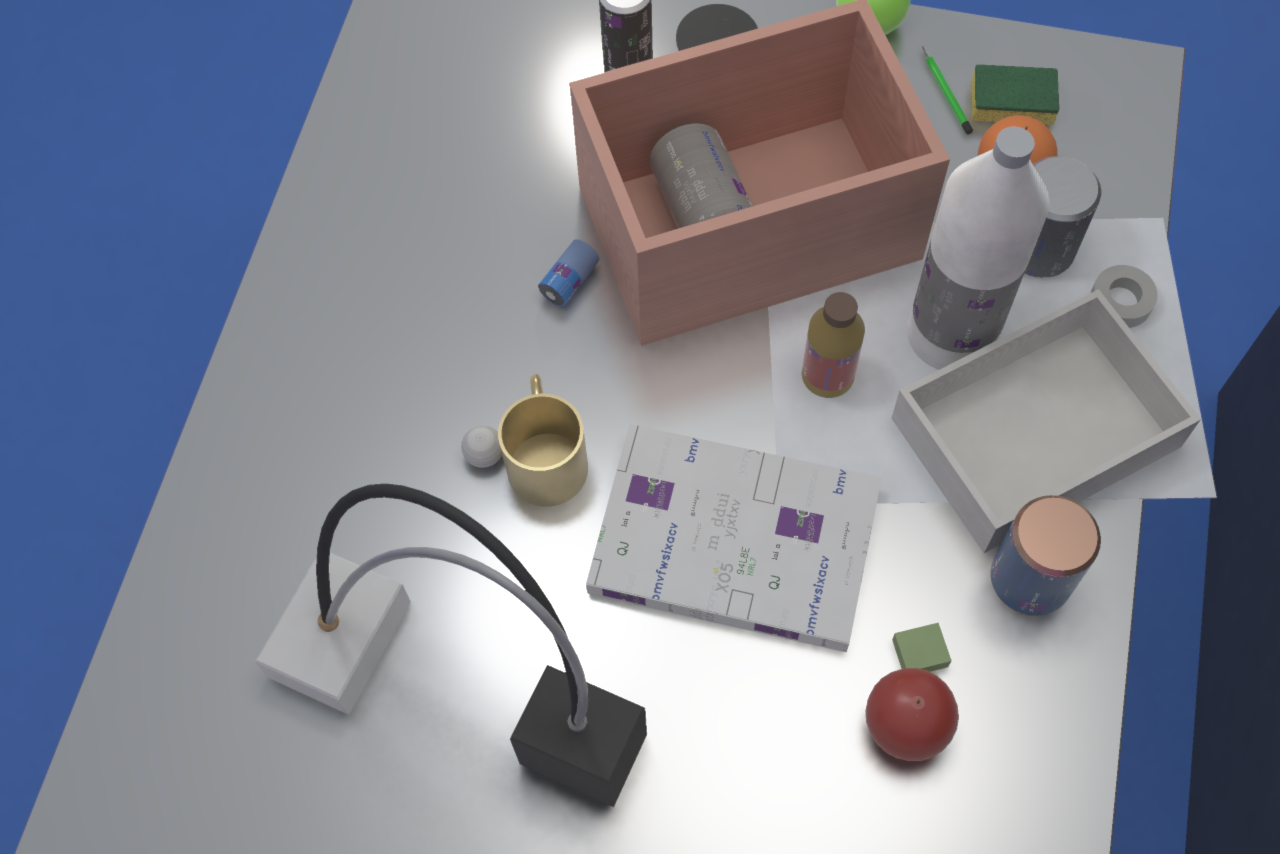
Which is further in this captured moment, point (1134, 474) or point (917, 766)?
point (1134, 474)

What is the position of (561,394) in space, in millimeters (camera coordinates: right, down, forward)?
(-76, -32, 1476)

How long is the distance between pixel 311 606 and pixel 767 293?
0.526 meters

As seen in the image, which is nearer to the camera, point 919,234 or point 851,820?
point 851,820

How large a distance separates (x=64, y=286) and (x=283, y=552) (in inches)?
47.09

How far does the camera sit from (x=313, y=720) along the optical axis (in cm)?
134.0

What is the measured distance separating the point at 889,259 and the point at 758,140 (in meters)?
0.200

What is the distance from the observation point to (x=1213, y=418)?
225.7cm

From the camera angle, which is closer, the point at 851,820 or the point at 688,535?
the point at 851,820

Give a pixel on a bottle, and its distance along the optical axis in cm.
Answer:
[978,251], 128.6 cm

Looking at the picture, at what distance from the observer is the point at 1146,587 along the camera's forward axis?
84.44 inches

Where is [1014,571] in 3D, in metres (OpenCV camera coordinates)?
(0.322, 0.124, 1.309)

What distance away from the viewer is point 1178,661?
2.097 meters

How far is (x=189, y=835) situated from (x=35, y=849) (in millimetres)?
131

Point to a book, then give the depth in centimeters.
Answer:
(735, 537), 138.0 centimeters

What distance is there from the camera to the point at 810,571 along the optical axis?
1364 millimetres

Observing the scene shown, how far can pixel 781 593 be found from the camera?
1356 millimetres

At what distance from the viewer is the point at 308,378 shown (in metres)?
1.489

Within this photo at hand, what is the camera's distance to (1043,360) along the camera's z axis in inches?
58.13
